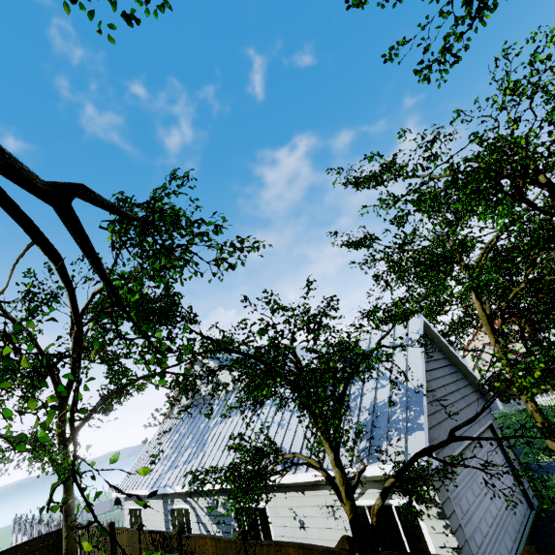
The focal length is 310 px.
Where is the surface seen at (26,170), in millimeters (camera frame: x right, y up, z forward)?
(-2010, 848, 2409)

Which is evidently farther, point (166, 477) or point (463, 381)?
point (166, 477)

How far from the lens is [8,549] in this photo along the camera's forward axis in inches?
608

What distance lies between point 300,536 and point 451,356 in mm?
7165

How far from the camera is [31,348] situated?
3.96 metres

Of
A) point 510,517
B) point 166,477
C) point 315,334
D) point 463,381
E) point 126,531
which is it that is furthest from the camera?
point 166,477

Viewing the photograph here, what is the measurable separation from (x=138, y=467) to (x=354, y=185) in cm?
2004

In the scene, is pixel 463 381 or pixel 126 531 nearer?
pixel 463 381

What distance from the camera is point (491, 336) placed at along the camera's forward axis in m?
17.4

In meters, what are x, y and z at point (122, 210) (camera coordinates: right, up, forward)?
(-1.88, 0.80, 3.69)

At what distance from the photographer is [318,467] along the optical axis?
20.7 feet

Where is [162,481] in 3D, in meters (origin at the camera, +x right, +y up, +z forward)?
(-5.27, -9.33, 13.87)

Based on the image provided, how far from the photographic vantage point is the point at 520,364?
441 cm

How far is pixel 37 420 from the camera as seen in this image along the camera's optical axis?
342cm

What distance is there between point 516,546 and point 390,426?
15.1 feet

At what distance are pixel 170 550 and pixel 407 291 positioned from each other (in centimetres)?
1116

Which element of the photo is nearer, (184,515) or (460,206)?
(460,206)

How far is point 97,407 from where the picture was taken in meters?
14.8

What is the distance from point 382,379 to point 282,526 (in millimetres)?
5345

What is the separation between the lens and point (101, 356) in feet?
47.3

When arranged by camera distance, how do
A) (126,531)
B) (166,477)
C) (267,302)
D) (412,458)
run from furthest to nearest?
(166,477) > (126,531) > (412,458) > (267,302)

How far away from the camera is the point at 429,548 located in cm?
653

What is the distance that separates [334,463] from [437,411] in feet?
14.2
